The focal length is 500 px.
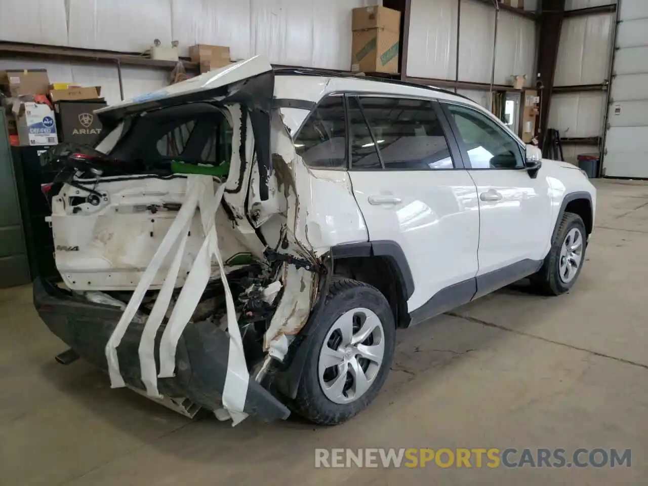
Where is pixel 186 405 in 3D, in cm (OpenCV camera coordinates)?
(-66, 77, 238)

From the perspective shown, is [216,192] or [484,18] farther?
[484,18]

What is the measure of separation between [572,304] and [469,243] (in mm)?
1718

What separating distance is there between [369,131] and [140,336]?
1467mm

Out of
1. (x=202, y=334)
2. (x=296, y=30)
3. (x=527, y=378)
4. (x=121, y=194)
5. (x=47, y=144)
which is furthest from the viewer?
(x=296, y=30)

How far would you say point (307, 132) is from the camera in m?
2.28

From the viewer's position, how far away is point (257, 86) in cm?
206

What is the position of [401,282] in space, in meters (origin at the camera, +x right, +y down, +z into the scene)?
(0.40, 0.20, 2.59)

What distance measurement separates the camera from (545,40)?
13969mm

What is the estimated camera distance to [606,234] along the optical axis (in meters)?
6.85

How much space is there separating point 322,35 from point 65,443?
23.3 feet

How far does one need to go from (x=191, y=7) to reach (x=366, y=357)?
5.41m

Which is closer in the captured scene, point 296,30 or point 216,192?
point 216,192

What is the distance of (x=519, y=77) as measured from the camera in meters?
13.1

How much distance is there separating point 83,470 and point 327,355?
3.81 ft

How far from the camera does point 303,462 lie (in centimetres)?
220

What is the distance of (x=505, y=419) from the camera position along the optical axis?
8.18 ft

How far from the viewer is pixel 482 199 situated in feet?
10.0

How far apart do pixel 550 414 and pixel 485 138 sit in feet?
5.83

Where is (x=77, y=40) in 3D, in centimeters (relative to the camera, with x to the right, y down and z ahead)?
(-261, -215, 530)

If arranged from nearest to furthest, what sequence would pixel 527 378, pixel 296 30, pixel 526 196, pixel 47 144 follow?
pixel 527 378, pixel 526 196, pixel 47 144, pixel 296 30

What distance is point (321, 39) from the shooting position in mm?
7934
